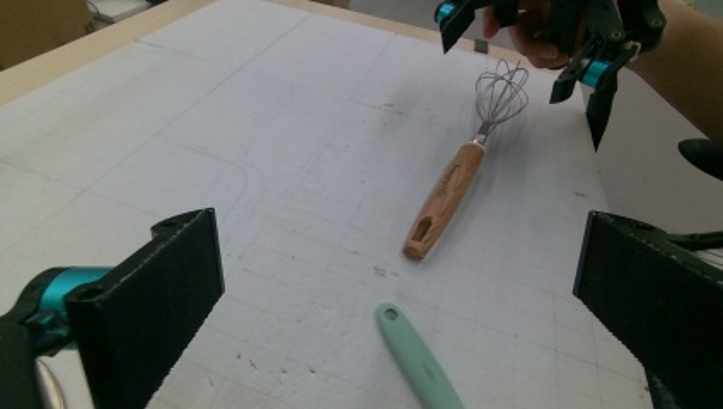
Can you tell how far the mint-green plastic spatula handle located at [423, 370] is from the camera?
194 mm
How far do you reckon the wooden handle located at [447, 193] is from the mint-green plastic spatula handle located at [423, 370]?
125 mm
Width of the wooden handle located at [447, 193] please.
19 mm
